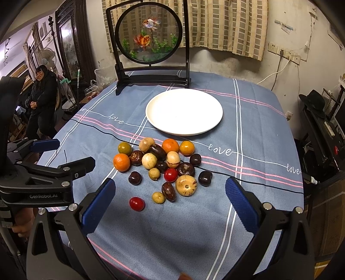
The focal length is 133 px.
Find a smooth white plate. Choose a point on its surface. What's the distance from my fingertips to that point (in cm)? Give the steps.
Where the fingertips would meet: at (171, 176), depth ≈ 12.9 cm
Smooth white plate: at (184, 112), depth ≈ 45.3 cm
Forward = object depth - fingertip depth = 45.3 - 12.9 = 32.4 cm
Right of the fingertips ≈ 4.7 cm
Down from the fingertips ≈ -13.5 cm
Straight-line distance = √(forward² + right² + down²) = √(32.4² + 4.7² + (-13.5)²) = 35.4 cm
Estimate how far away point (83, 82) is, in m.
1.303
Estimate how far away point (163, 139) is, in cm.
38.7
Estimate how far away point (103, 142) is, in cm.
39.1
